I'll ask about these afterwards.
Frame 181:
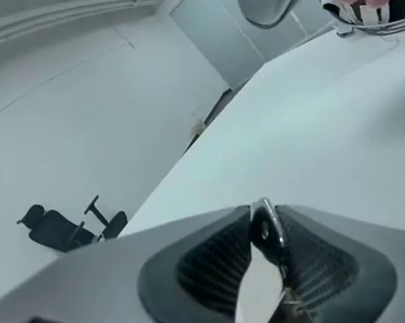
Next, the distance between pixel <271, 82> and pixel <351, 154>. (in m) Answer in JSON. {"value_m": 0.31}
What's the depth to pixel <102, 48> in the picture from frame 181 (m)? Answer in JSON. {"value_m": 2.75}
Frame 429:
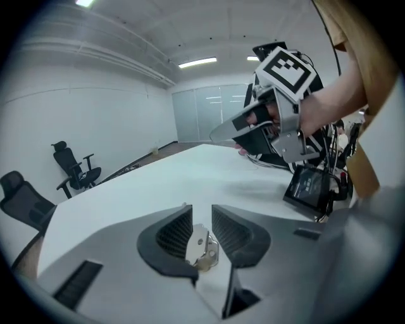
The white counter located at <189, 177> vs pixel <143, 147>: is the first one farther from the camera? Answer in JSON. {"value": false}
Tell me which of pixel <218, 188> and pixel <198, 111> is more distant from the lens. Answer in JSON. {"value": "pixel <198, 111>"}
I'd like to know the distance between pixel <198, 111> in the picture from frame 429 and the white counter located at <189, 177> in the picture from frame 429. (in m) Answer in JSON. {"value_m": 4.22}
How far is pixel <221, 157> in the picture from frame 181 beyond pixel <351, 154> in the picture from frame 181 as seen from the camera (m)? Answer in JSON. {"value_m": 0.20}
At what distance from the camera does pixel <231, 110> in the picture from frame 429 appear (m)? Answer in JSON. {"value_m": 3.62}
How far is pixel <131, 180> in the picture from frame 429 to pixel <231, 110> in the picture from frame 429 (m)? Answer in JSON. {"value_m": 4.22}
